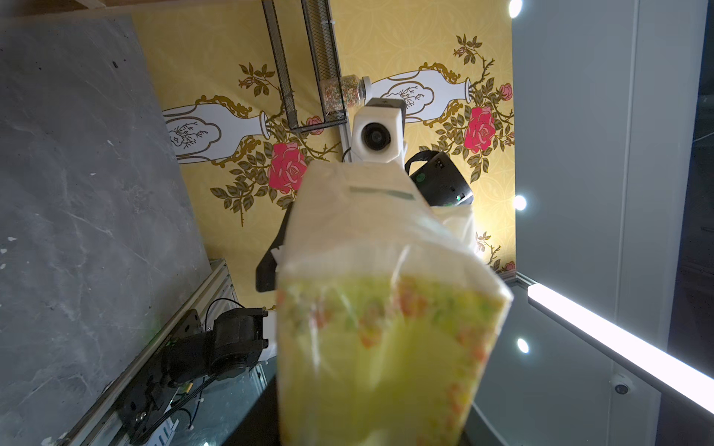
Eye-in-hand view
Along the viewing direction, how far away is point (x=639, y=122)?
roughly 59.0 centimetres

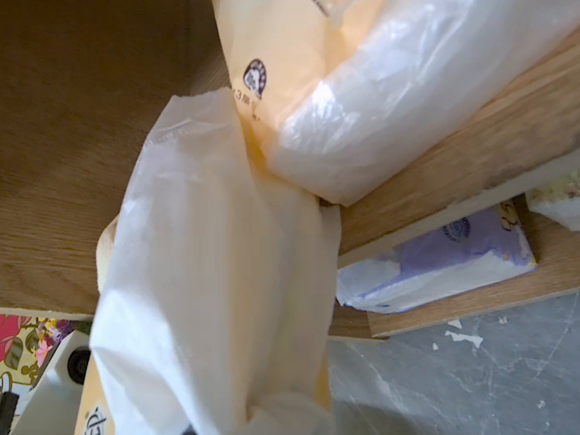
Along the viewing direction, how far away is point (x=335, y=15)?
roughly 10.4 centimetres

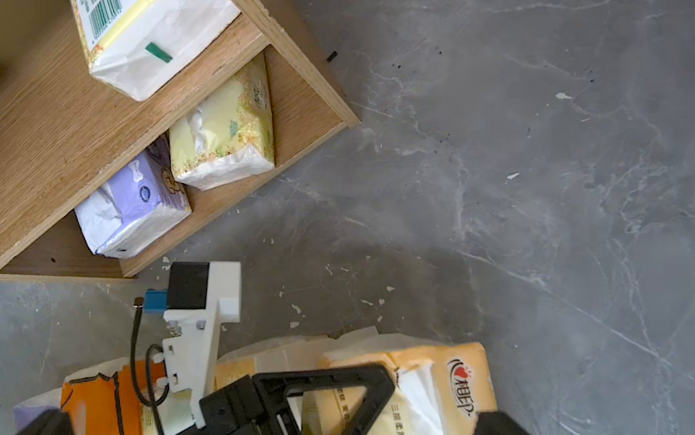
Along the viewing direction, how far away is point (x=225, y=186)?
roughly 41.9 centimetres

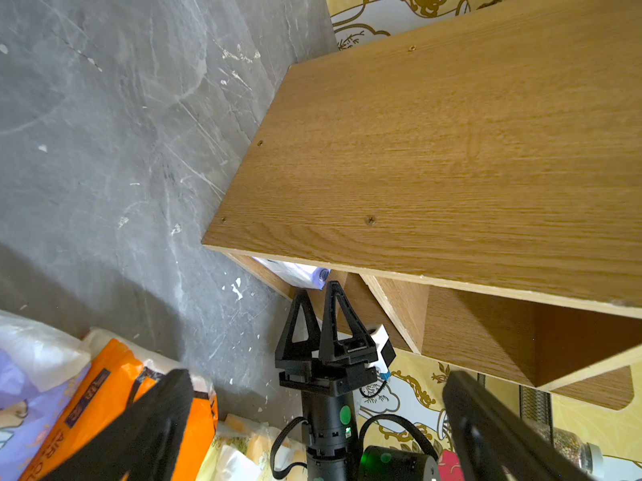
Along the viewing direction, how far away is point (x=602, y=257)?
roughly 13.6 centimetres

